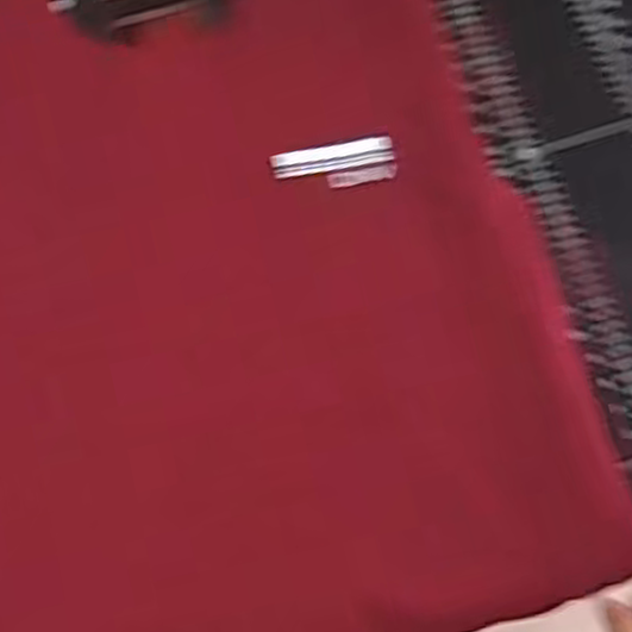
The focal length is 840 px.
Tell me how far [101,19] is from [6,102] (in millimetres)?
113

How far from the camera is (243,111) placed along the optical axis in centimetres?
68.4

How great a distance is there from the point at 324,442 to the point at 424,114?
26.5 centimetres

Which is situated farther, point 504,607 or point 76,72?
point 76,72

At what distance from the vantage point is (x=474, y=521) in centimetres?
62.3

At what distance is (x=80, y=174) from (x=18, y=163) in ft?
0.16

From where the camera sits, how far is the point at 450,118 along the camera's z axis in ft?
2.25

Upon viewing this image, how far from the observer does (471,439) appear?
0.63m

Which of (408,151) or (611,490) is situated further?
(408,151)

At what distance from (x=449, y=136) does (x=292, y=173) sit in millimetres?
123

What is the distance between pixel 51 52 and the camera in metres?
0.68

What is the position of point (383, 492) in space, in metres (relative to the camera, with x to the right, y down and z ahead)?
(0.049, 0.133, 0.641)

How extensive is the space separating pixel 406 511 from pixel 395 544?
2.6 cm

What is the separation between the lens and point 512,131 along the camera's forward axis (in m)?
0.72

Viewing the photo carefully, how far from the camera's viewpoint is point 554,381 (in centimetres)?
62.7

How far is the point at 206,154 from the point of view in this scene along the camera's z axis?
2.224ft

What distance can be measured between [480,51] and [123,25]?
0.983 ft

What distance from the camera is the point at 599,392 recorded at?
66.3 cm

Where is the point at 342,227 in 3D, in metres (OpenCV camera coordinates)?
(0.018, -0.068, 0.669)

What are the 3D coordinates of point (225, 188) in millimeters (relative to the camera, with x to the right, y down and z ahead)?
(-75, -102, 675)
